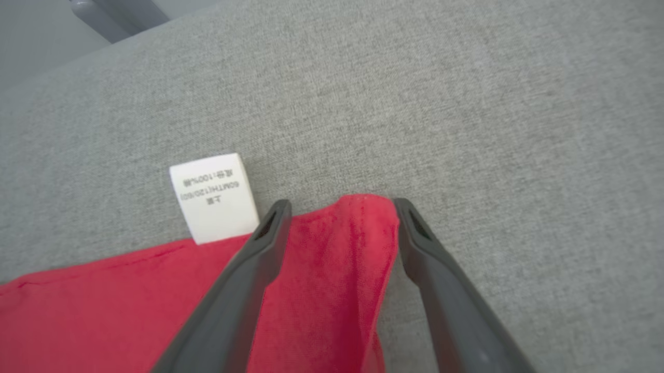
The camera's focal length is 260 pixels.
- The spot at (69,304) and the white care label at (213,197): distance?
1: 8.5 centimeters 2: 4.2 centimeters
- 1: 8.5 centimeters
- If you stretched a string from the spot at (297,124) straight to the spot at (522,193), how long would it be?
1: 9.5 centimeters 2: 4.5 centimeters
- 1: 9.5 centimeters
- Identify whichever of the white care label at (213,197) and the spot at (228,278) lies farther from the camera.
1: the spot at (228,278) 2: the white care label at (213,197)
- 2: the white care label at (213,197)
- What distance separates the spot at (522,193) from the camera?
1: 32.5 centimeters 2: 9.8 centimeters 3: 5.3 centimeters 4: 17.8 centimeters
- 2: 9.8 centimeters
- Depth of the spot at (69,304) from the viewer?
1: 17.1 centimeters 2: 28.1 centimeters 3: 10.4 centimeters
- 3: 10.4 centimeters
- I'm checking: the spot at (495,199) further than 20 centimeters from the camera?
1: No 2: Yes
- 1: No
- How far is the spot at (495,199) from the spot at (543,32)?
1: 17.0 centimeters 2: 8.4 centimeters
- 2: 8.4 centimeters
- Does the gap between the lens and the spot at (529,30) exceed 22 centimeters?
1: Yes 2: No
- 2: No
